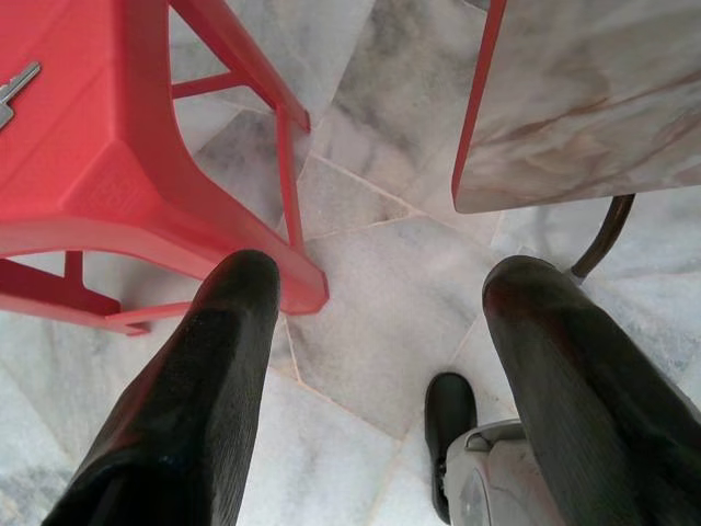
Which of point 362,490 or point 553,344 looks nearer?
point 553,344

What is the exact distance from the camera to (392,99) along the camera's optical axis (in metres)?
0.704

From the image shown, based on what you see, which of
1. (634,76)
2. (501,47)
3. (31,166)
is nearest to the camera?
(501,47)

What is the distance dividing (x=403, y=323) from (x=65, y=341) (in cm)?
54.2

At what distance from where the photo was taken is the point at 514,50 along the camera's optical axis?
0.194 m

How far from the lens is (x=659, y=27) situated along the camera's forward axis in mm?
186

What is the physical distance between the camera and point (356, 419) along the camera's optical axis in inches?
24.96

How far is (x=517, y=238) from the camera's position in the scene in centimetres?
64.7

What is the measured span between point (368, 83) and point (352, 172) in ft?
0.499

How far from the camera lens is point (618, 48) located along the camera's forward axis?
196 mm

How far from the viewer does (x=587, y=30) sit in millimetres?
184

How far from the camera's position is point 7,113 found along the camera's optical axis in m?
0.258

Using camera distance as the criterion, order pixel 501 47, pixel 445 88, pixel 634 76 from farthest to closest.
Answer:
pixel 445 88 > pixel 634 76 > pixel 501 47

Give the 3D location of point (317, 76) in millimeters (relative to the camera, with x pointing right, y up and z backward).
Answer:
(-59, 308, -729)

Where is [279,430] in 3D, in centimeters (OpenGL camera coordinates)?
(-10.7, -24.4, -64.7)

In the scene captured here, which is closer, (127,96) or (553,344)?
(553,344)

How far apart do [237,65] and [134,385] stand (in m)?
0.530

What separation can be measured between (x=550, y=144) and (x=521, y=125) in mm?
40

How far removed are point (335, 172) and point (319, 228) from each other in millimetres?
93

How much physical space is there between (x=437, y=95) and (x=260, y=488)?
25.56 inches

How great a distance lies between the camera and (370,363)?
25.36 inches

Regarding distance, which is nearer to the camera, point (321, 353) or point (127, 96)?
point (127, 96)

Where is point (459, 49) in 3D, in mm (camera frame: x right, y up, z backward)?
(170, 339, -700)
